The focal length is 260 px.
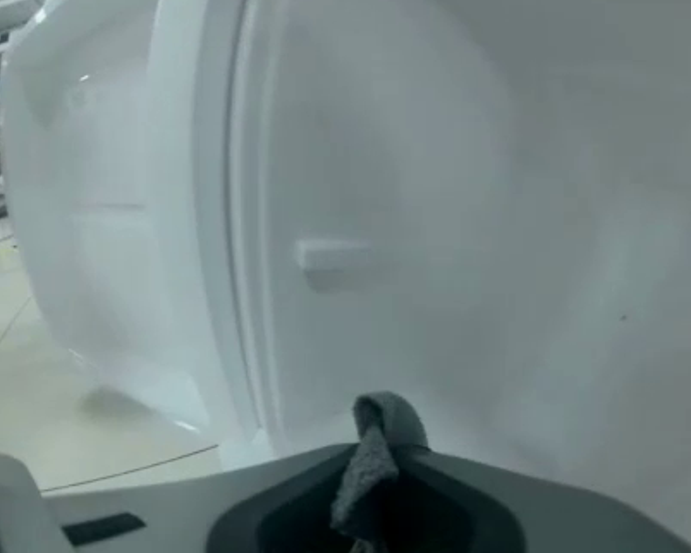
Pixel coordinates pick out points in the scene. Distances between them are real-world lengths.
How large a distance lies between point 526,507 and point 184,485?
0.098 metres

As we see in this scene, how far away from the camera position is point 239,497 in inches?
2.15

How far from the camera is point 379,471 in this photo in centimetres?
7.6

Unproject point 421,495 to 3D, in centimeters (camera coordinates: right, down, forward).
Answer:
(2.3, 6.8, 6.2)

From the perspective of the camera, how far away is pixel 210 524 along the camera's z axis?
0.140ft

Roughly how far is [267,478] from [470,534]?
0.061 m

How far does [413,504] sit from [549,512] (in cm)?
4.3

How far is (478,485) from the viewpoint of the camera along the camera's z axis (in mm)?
55

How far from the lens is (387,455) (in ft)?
0.269

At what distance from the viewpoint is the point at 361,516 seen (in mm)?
69

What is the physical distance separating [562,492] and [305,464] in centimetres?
8.3

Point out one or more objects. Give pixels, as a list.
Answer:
- small soft grey cloth [384, 428]

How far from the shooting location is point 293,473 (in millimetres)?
69

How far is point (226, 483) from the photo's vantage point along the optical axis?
61 mm

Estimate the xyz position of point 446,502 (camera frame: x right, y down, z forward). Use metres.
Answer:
(0.028, 0.064, 0.054)
